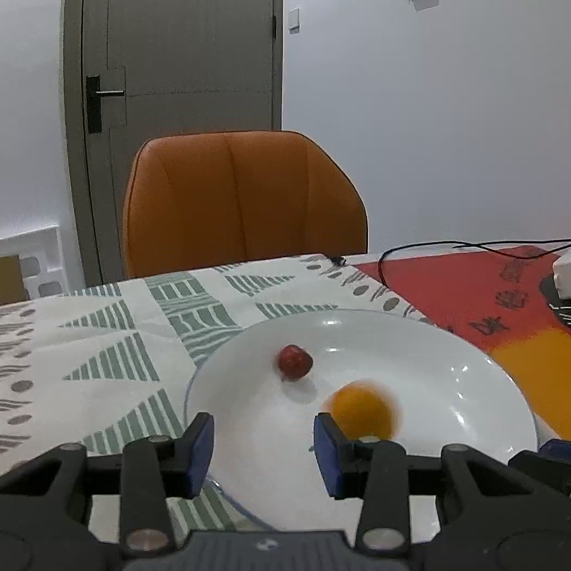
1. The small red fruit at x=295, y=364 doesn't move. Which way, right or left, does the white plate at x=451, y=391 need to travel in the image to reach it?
Left.
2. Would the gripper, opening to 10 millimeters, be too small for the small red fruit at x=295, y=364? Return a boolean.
True
